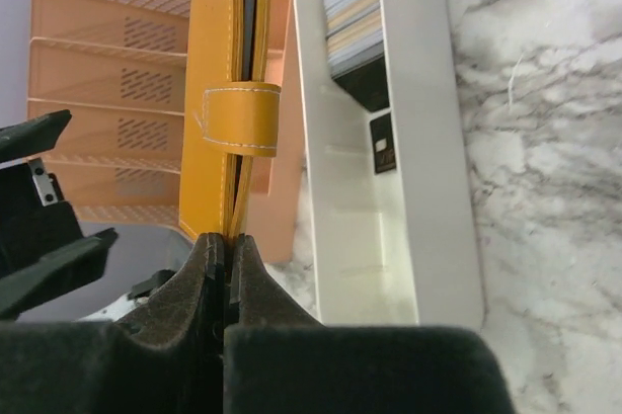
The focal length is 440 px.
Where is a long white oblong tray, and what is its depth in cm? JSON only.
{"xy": [369, 202], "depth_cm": 40.8}
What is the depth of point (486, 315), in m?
0.32
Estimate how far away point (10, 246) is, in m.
0.28
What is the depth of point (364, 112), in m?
0.42
